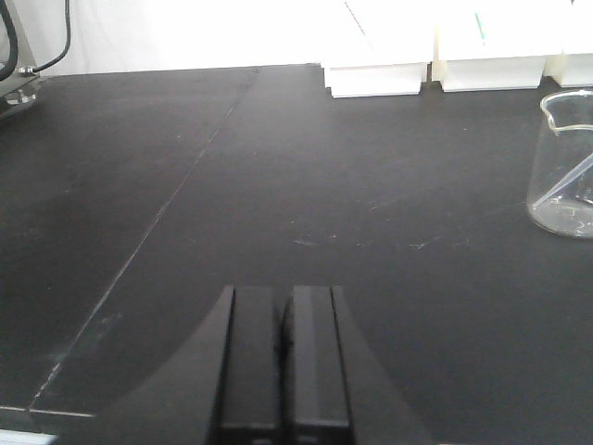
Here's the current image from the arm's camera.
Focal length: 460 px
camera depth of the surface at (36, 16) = 89.8 centimetres.
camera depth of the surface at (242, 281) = 35.1 centimetres.
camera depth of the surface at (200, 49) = 90.4 centimetres.
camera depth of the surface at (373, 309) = 31.1 centimetres.
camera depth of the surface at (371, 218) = 40.7 centimetres.
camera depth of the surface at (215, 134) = 61.9 centimetres.
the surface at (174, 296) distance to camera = 34.5 centimetres.
